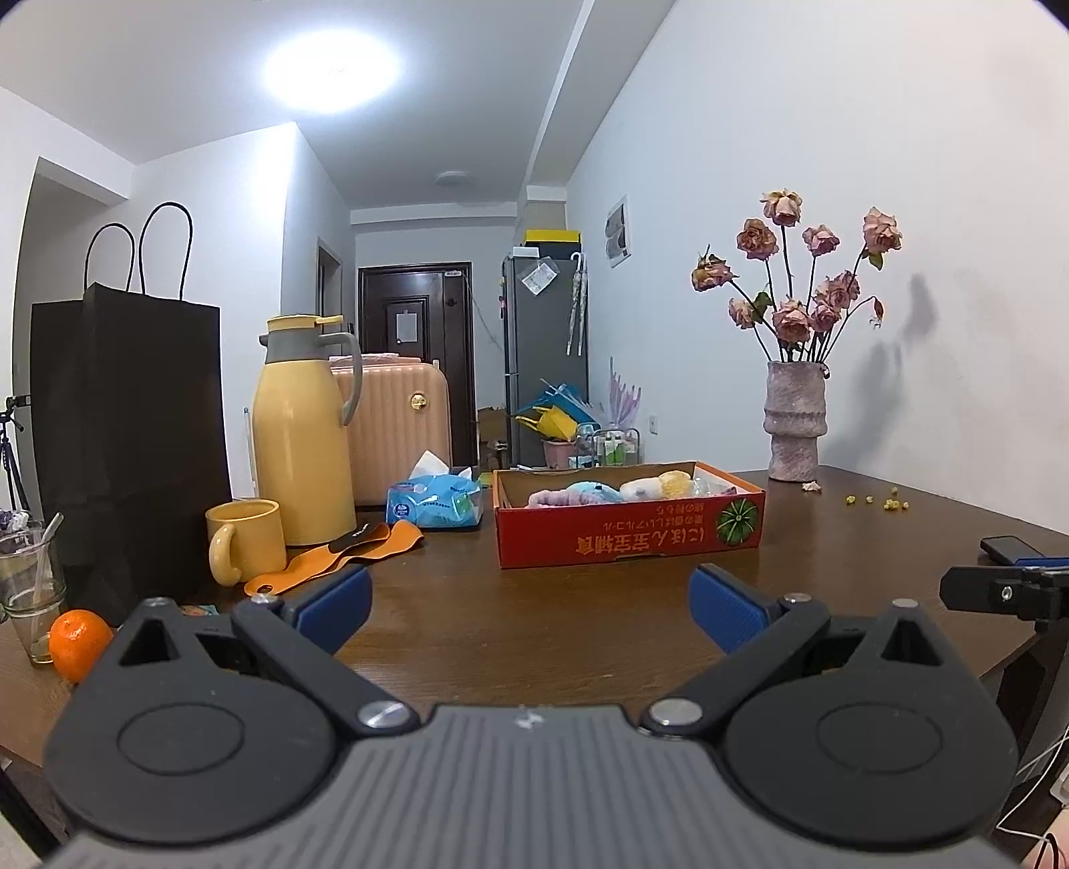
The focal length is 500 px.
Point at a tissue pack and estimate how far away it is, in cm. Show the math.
Location: (435, 505)
Opposite edges: (386, 503), (480, 498)
Size in the image = sqrt((480 - 386)**2 + (503 - 498)**2) = 94 px
Real size ~ 13.3 cm
Distance from the camera = focal length * real size / size in the image = 500 * 13.3 / 94 = 70.7 cm
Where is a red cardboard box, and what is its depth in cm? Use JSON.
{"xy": [629, 535], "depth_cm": 54.3}
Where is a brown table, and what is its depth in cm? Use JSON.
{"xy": [535, 622], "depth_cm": 41.7}
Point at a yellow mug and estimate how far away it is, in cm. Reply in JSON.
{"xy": [244, 542], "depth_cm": 47.1}
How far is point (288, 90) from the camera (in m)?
2.082
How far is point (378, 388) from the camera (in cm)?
76.0
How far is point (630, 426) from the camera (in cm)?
258.0
